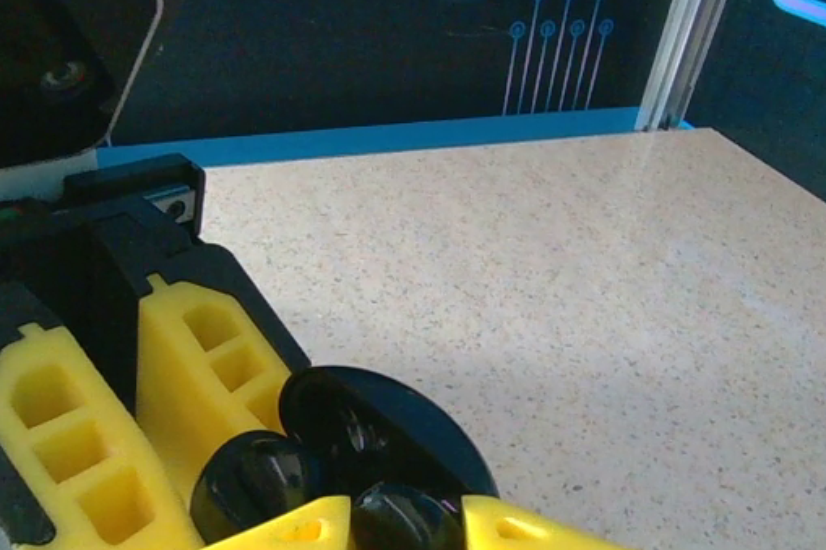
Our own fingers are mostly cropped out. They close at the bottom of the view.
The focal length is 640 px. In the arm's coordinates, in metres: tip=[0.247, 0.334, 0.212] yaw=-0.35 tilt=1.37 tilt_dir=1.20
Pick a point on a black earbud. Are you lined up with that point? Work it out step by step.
Black earbud: pixel (406, 532)
Spot straight below the gripper: (407, 531)
Gap right in the image ≈ -0.001 m
Gap up in the image ≈ -0.007 m
Image right, in the arm's axes = (cos(yaw), sin(yaw)) = (cos(-0.35), sin(-0.35)) = (0.939, -0.343)
Image up, in the arm's axes = (-sin(yaw), cos(yaw)) = (0.343, 0.939)
Move = gap right × image right + gap up × image up = -0.001 × (0.939, -0.343) + (-0.007) × (0.343, 0.939) = (-0.003, -0.006) m
New position = tip + move = (0.247, 0.334) + (-0.003, -0.006) = (0.244, 0.328) m
Distance to move = √((-0.003)² + (-0.006)²) = 0.007 m
Lined up (within 0.02 m)? 0.007 < 0.02, so yes
